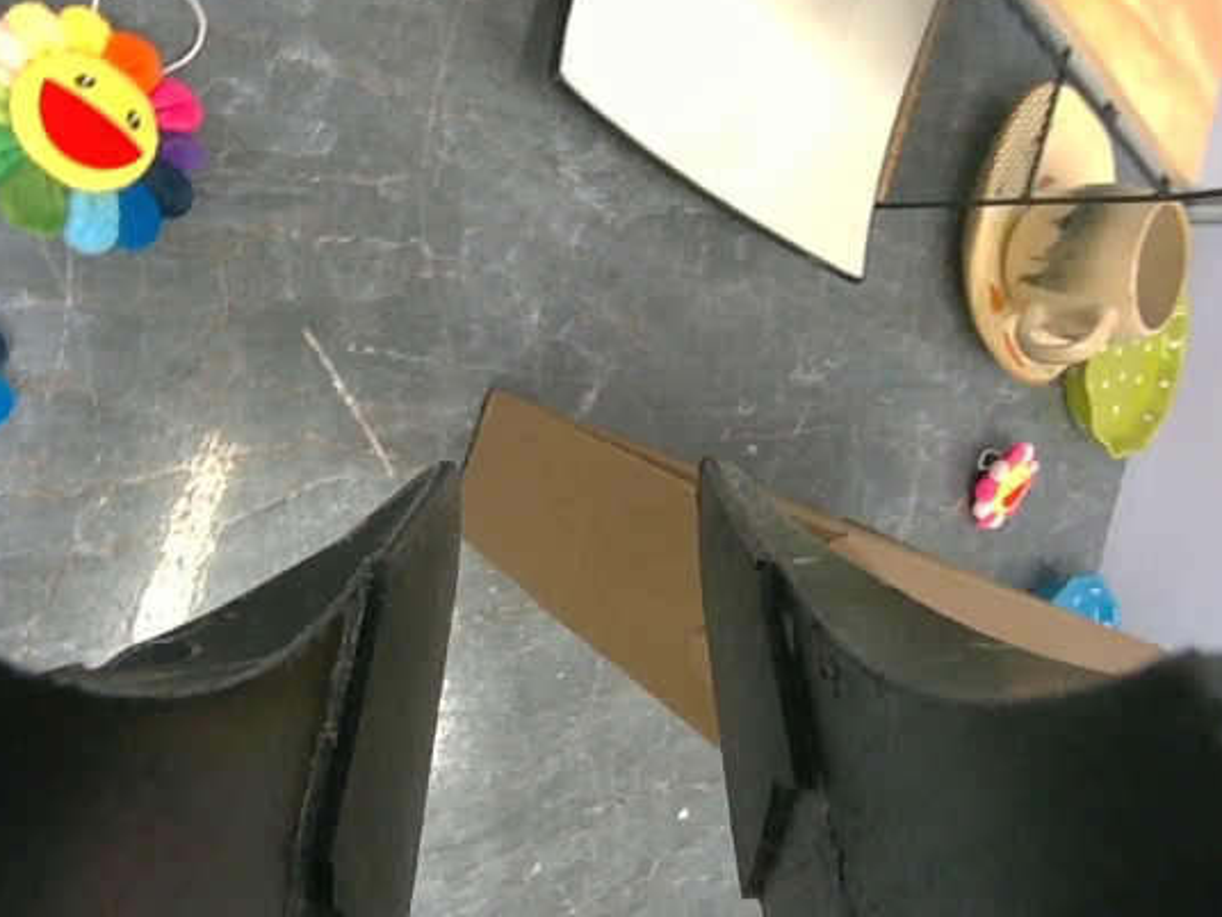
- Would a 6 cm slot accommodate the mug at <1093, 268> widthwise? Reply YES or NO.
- NO
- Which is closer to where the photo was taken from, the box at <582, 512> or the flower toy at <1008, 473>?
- The box
